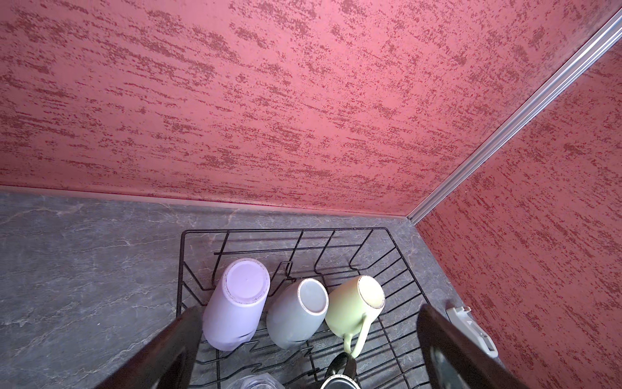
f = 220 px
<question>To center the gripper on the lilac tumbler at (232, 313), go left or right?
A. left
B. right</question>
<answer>A. left</answer>
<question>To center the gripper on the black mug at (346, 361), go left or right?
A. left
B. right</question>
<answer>B. right</answer>
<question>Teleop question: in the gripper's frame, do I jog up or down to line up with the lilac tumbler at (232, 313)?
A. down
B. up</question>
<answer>A. down</answer>
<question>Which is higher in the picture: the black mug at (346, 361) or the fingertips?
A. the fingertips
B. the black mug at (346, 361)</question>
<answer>A. the fingertips</answer>
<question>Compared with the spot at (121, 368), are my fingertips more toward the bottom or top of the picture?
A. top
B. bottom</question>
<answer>A. top</answer>
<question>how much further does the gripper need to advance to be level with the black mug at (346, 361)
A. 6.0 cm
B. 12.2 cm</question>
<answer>B. 12.2 cm</answer>
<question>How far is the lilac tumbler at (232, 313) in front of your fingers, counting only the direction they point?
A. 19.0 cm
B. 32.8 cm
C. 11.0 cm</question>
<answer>C. 11.0 cm</answer>
